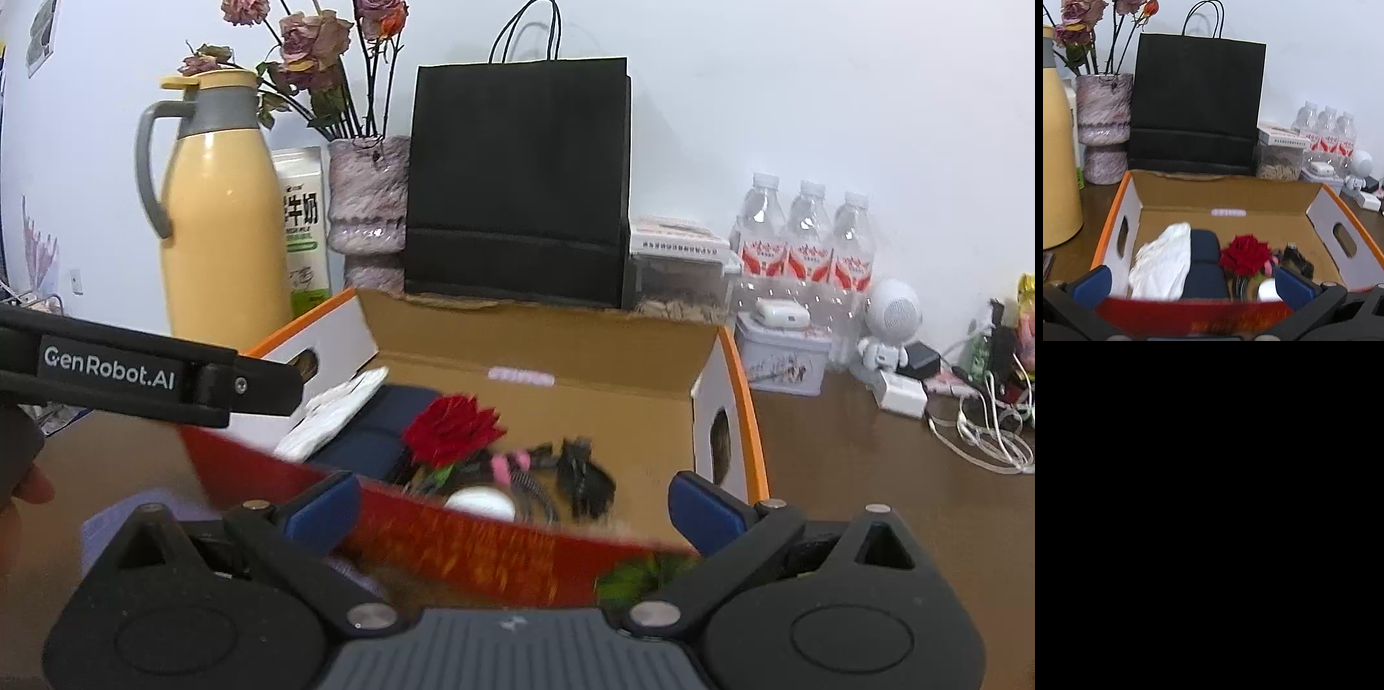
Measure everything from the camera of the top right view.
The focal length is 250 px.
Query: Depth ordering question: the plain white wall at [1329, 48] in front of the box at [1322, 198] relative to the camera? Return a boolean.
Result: False
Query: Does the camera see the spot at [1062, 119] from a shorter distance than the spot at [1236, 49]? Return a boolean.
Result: True
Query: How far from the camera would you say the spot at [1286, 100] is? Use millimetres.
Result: 609 mm
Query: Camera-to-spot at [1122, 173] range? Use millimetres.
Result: 528 mm
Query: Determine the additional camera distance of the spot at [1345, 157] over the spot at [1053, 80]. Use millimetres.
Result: 353 mm
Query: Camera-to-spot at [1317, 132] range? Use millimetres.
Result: 607 mm
